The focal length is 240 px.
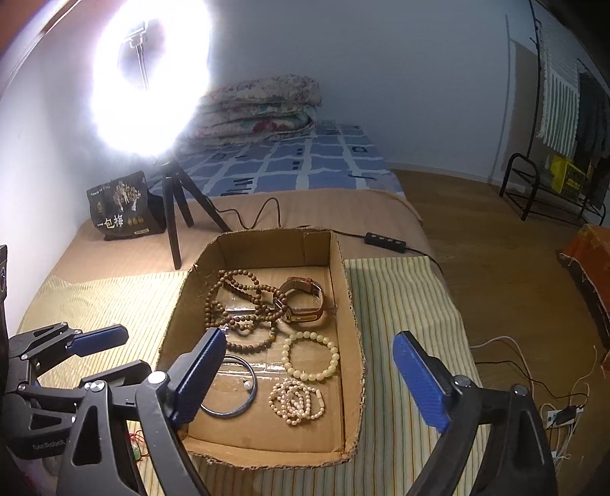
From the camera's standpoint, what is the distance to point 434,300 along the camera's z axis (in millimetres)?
281

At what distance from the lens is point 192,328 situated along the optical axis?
9.26 inches

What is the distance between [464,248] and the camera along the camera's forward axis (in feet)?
2.90

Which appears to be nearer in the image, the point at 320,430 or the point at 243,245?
the point at 320,430

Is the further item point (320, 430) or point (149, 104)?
point (149, 104)

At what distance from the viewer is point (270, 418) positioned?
0.610 feet

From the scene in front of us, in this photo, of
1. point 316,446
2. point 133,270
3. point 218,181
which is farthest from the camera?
point 218,181

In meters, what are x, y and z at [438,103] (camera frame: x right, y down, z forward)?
(0.895, -1.099, 1.129)

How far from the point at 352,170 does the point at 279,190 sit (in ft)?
0.81

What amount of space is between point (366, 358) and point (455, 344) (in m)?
0.12

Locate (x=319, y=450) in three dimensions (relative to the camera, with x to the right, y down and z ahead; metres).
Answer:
(0.011, 0.167, 0.162)

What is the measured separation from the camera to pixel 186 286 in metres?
0.24

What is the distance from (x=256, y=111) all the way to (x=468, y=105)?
144.9 cm

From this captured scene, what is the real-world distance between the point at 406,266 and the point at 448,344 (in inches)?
5.36

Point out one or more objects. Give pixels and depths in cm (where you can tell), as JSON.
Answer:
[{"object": "pale bead bracelet", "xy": [311, 355]}, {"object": "striped cloth", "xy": [400, 305], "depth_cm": 27.9}, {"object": "cardboard tray", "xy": [353, 305]}, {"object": "blue bangle", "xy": [233, 385]}]

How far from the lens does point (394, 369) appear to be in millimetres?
221

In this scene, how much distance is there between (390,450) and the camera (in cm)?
15.8

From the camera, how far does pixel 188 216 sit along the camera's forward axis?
443 mm
